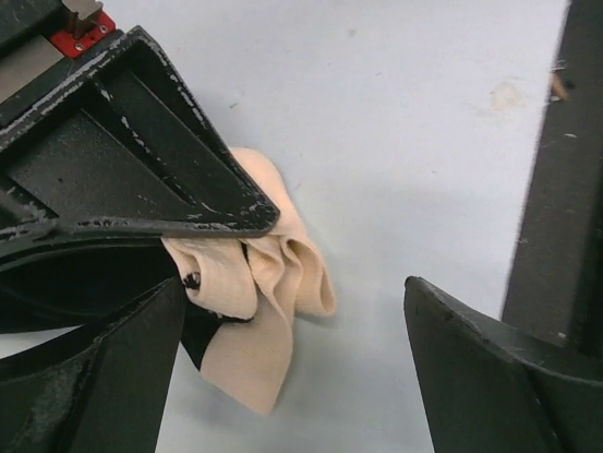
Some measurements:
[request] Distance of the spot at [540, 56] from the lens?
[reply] Estimated at 7 inches.
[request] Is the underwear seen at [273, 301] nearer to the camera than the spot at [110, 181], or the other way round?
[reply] I'd say the spot at [110, 181].
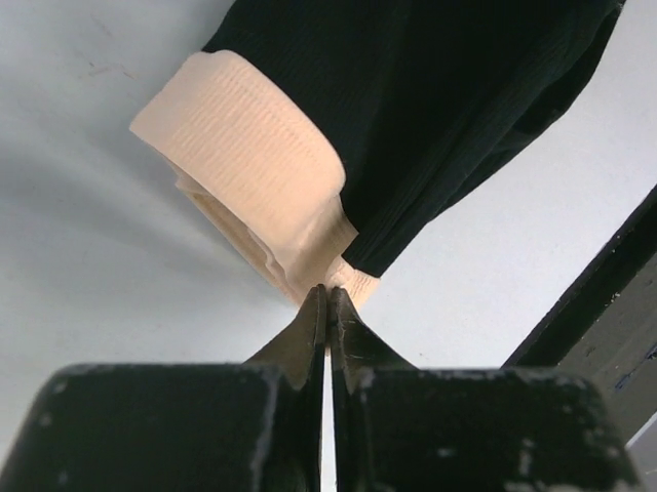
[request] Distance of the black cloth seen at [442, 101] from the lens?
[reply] Estimated at 6 inches.
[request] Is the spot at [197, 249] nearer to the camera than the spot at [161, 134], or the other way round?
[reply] I'd say the spot at [161, 134].
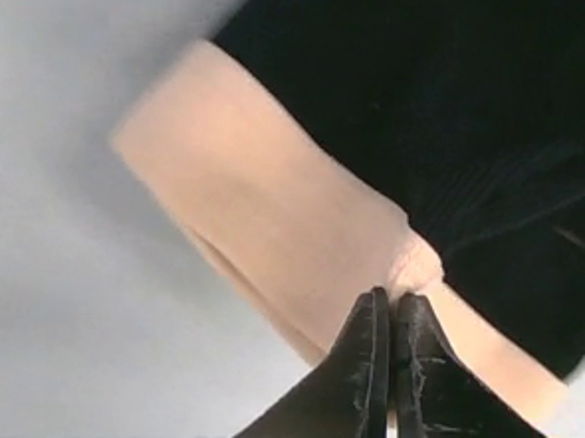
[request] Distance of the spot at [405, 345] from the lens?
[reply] Estimated at 4 inches.
